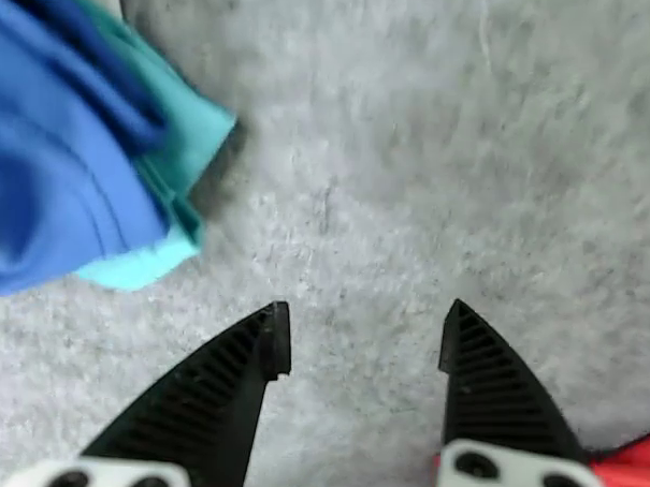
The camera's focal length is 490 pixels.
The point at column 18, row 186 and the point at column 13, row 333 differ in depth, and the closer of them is the point at column 18, row 186.
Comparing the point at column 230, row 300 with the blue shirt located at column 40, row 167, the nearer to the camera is the blue shirt located at column 40, row 167.
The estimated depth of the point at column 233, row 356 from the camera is 0.11 m.
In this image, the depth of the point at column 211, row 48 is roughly 0.14 m.
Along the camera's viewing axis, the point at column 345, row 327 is 0.19 m out.
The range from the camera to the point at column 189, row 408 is 0.09 m.
